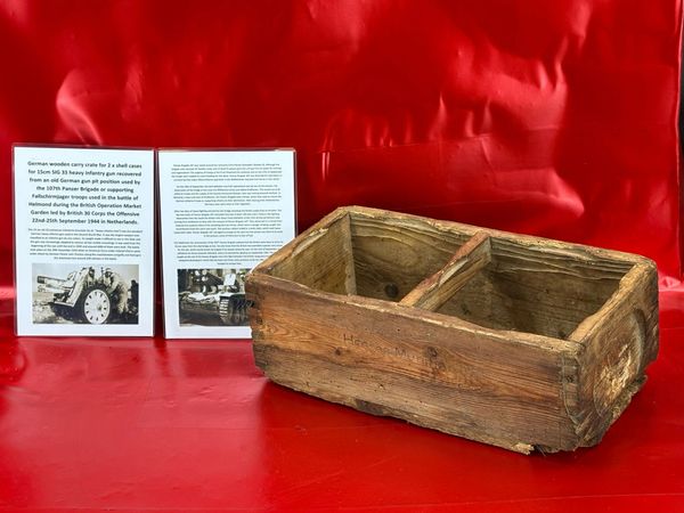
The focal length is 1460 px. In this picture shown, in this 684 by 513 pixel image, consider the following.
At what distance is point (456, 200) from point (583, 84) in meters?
0.32

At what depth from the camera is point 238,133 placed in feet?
8.93

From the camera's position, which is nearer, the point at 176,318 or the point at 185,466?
the point at 185,466

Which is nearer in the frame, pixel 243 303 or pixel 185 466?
pixel 185 466

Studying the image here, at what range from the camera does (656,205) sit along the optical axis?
9.04 ft

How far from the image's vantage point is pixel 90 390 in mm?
2582

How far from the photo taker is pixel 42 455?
2.37 m

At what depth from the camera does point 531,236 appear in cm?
254

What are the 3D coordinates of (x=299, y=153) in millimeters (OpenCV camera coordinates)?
(-80, -193, 2730)

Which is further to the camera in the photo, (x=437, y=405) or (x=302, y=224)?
(x=302, y=224)

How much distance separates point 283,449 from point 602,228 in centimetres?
81

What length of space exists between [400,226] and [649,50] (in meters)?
0.54

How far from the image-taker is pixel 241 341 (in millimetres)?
2764

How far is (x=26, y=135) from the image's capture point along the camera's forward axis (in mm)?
2748

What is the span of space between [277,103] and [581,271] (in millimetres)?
641

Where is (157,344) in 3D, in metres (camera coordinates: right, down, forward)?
(-0.35, 0.17, 2.76)

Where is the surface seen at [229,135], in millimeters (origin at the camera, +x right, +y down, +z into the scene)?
(-210, -227, 2723)

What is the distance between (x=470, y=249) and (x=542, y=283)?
0.48 ft

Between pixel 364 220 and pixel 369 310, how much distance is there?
1.21ft

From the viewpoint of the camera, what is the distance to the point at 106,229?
108 inches

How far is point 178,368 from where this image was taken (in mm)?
2658
